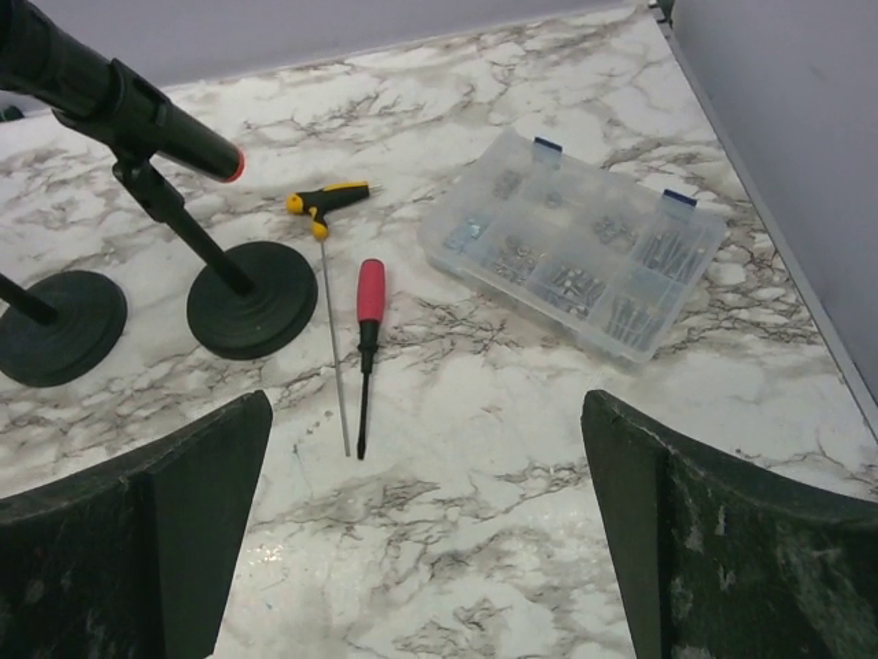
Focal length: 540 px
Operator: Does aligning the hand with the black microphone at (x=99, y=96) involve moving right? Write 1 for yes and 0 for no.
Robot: 0
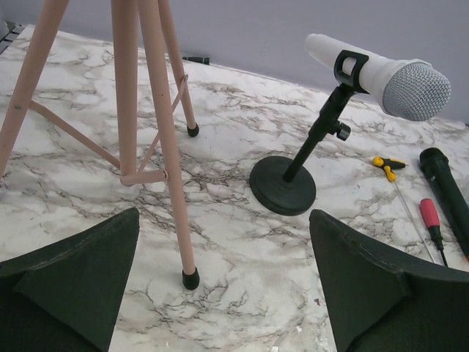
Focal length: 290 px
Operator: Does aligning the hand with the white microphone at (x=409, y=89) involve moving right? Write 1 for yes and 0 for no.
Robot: 1
